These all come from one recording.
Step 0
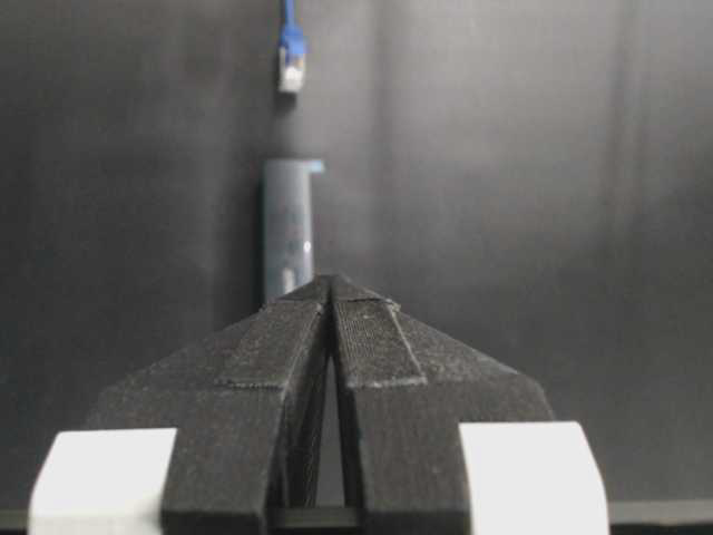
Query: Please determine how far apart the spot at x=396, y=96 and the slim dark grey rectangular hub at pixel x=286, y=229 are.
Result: Roughly 3.7 inches.
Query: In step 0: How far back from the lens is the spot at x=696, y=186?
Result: Roughly 15.2 inches.
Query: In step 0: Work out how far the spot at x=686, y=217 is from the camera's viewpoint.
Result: Roughly 15.1 inches.
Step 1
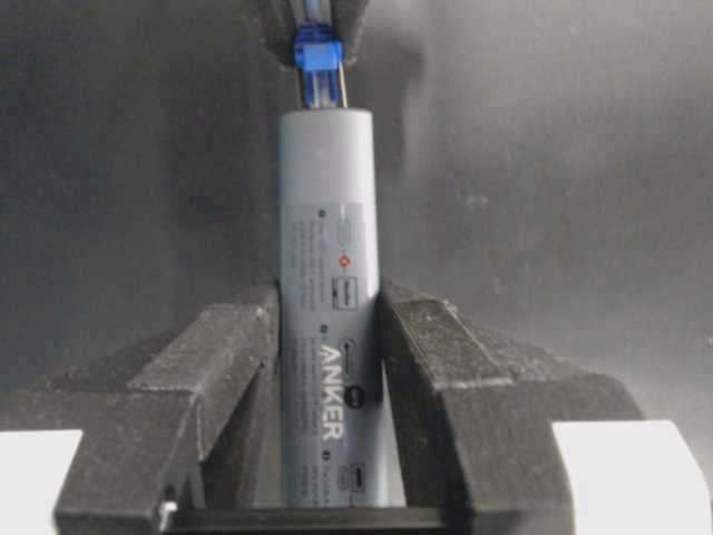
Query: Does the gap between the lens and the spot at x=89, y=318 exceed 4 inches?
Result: Yes.
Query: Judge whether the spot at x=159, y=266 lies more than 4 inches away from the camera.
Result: Yes.
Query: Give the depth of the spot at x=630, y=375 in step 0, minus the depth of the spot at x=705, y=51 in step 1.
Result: 5.3 inches.
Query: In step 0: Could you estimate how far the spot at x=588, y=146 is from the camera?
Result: Roughly 15.1 inches.
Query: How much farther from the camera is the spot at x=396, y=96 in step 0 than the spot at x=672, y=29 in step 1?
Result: 5.1 inches.
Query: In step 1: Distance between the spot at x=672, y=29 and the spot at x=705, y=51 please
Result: Roughly 0.5 inches.
